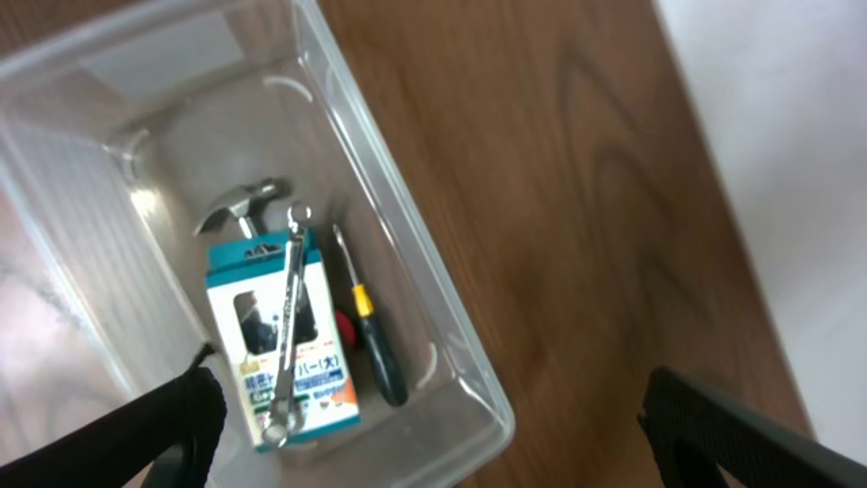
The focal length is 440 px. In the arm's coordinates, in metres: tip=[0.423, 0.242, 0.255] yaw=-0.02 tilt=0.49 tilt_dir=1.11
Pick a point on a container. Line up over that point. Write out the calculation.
Container: at (191, 96)
Going straight down, the gripper lands at: (357, 289)
Offset right in the image ≈ -0.125 m
Offset up in the image ≈ 0.145 m
Image right, in the arm's axes = (cos(yaw), sin(yaw)) = (cos(-0.02), sin(-0.02)) = (1.000, -0.020)
Image up, in the arm's axes = (-sin(yaw), cos(yaw)) = (0.020, 1.000)
Move = offset right · image right + offset up · image up = -0.125 · (1.000, -0.020) + 0.145 · (0.020, 1.000) = (-0.122, 0.147) m
Goal = tip + move = (0.423, 0.242) + (-0.122, 0.147) = (0.301, 0.389) m
Distance to move = √((-0.122)² + 0.147²) = 0.191 m
Already lined up (within 0.02 m)? 0.191 ≥ 0.02, so no
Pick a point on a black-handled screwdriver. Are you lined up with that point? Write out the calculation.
Black-handled screwdriver: at (389, 378)
Going straight down, the gripper lands at: (357, 289)
Offset right in the image ≈ 0.025 m
Offset up in the image ≈ -0.070 m
Image right, in the arm's axes = (cos(yaw), sin(yaw)) = (cos(-0.02), sin(-0.02)) = (1.000, -0.020)
Image up, in the arm's axes = (-sin(yaw), cos(yaw)) = (0.020, 1.000)
Move = offset right · image right + offset up · image up = 0.025 · (1.000, -0.020) + (-0.070) · (0.020, 1.000) = (0.024, -0.071) m
Goal = tip + move = (0.423, 0.242) + (0.024, -0.071) = (0.447, 0.171) m
Distance to move = √(0.024² + (-0.071)²) = 0.075 m
Lined up (within 0.02 m)? 0.075 ≥ 0.02, so no
